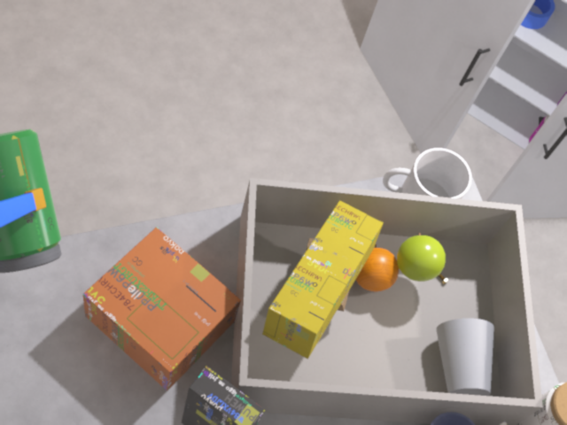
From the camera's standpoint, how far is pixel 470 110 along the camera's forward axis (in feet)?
8.830

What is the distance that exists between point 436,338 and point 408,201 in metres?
0.209

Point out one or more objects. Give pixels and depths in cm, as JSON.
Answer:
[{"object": "cup", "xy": [467, 355], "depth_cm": 125.4}]

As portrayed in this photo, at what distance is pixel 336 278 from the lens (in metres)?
1.192

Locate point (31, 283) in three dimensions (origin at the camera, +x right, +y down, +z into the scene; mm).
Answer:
(-356, 101, 1285)

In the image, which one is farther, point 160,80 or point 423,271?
point 160,80

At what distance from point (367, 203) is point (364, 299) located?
0.482 ft

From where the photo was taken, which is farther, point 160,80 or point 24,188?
point 160,80

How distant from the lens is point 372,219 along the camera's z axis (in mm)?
1260

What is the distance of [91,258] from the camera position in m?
1.316

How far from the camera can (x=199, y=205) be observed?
241.5 cm

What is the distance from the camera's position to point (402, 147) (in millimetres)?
2600

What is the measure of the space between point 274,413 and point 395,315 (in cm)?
23.7

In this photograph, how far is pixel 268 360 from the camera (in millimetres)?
1284

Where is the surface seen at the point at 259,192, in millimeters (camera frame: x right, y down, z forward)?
(-35, -28, 1297)

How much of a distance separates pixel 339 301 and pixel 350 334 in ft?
0.399

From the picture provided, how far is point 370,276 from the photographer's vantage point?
51.46 inches

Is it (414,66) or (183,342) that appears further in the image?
(414,66)
